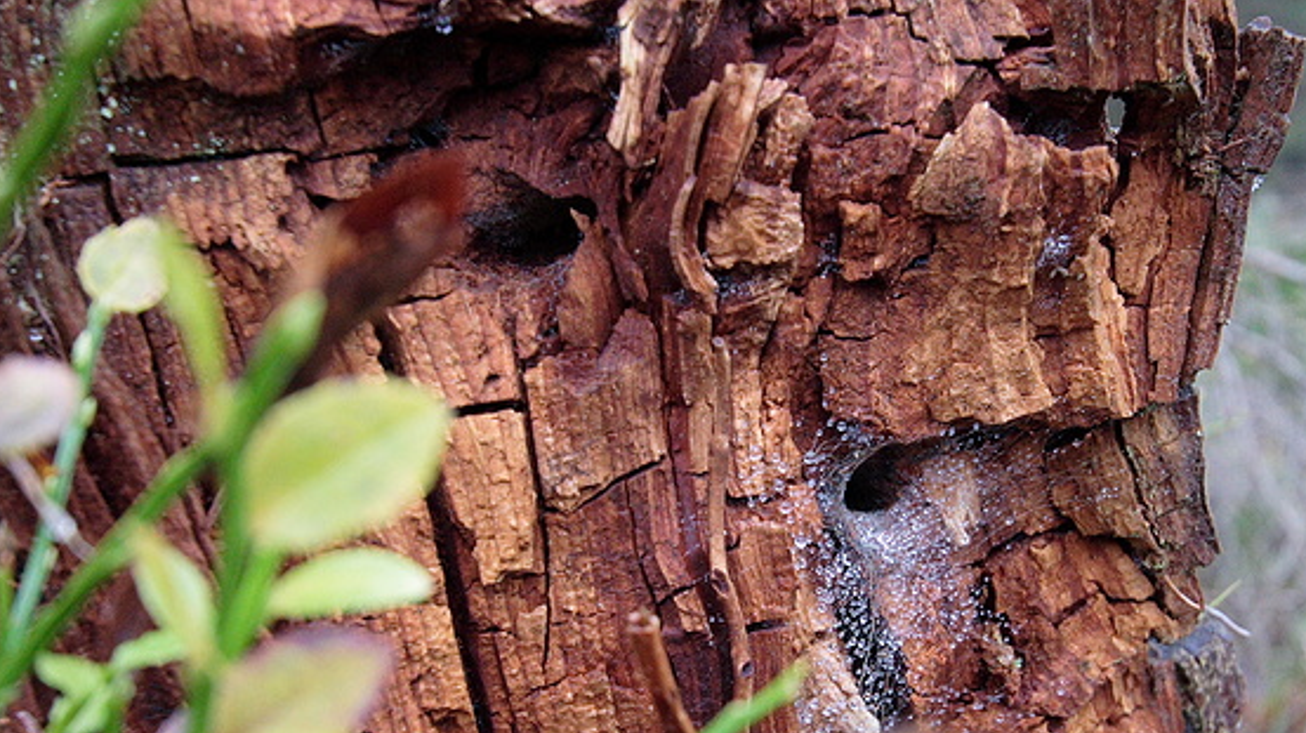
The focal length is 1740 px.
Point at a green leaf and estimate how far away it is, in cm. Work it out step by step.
Position in the image: (340, 460)
Opposite edges: (246, 514), (446, 406)
Apparent size = √((446 - 246)² + (514 - 406)²) = 227 px
Real size ≈ 2.2 cm
Depth = focal length · real size / apparent size = 1740 · 2.2 / 227 = 16.9 cm
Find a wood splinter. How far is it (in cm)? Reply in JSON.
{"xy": [677, 708], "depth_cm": 26.1}
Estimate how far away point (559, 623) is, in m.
0.341
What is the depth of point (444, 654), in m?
0.331
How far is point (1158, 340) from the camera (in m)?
0.380
